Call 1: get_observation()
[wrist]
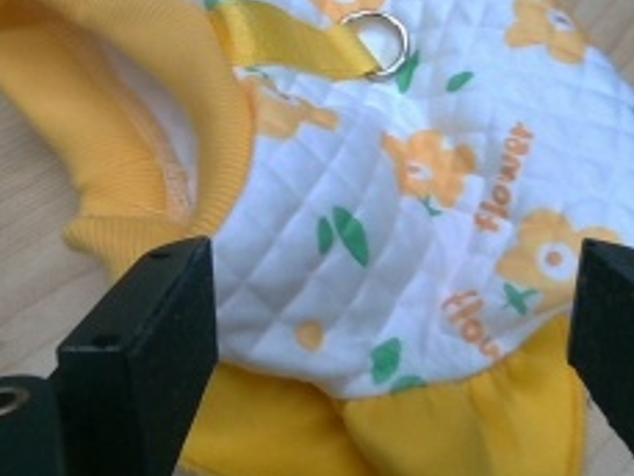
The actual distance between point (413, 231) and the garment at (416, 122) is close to 4.4 cm.
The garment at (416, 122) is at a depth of 17.3 cm.
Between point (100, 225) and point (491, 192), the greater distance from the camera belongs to point (491, 192).
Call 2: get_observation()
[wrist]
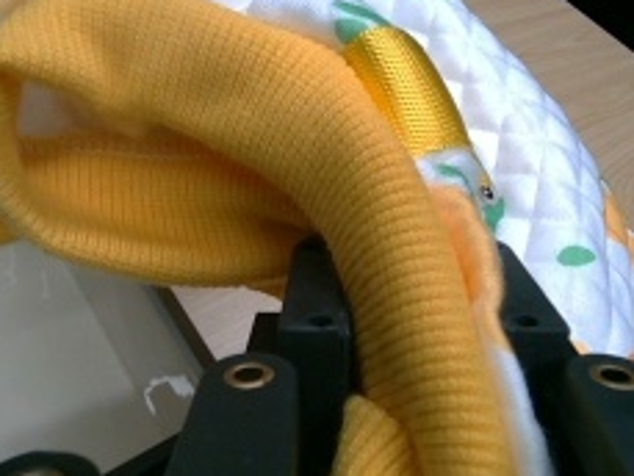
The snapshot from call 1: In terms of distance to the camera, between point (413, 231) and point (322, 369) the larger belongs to point (413, 231).
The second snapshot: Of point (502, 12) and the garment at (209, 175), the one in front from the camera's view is the garment at (209, 175).
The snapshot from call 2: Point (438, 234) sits 7.6 cm from the camera.
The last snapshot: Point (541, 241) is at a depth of 12.0 cm.
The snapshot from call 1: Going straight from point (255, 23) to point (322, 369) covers 9.1 cm.
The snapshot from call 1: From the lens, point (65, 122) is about 16.6 cm away.
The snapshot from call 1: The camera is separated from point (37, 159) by 18.2 cm.
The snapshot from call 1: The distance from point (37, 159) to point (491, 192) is 13.2 cm.
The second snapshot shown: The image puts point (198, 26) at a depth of 8.1 cm.
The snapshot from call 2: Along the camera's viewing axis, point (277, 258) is 10.0 cm out.
